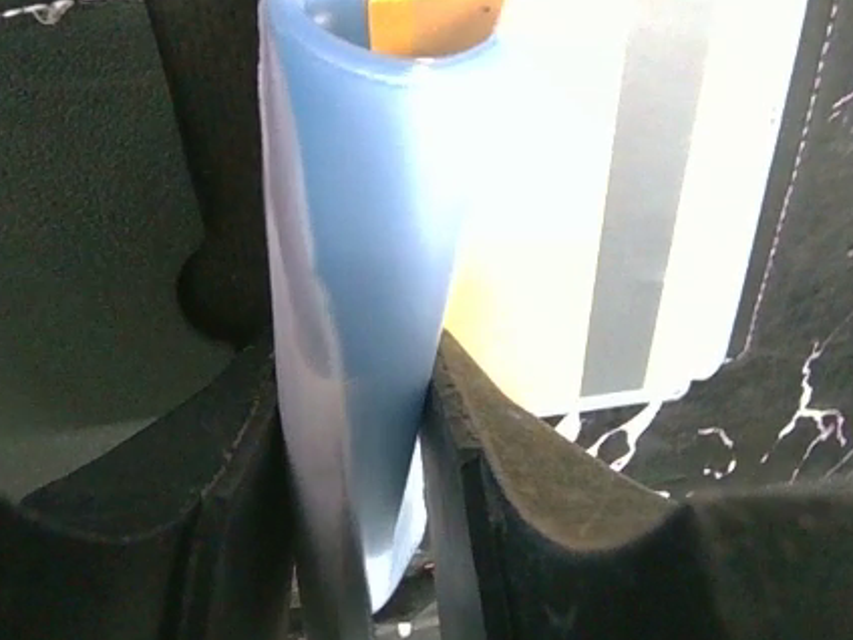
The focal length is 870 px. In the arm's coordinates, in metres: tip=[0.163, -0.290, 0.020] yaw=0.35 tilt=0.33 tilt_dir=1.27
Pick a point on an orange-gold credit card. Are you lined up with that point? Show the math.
Orange-gold credit card: pixel (435, 13)
Where the gripper would land: (358, 343)
Gap right in the image ≈ 0.010 m
Gap up in the image ≈ 0.058 m
Image right, in the arm's axes = (cos(yaw), sin(yaw)) = (cos(0.35), sin(0.35)) = (0.939, 0.343)
Image up, in the arm's axes = (-sin(yaw), cos(yaw)) = (-0.343, 0.939)
Move = gap right × image right + gap up × image up = 0.010 × (0.939, 0.343) + 0.058 × (-0.343, 0.939) = (-0.011, 0.058) m
New position = tip + move = (0.163, -0.290) + (-0.011, 0.058) = (0.152, -0.232) m
Distance to move = √((-0.011)² + 0.058²) = 0.059 m
Lined up (within 0.02 m)? 0.059 ≥ 0.02, so no
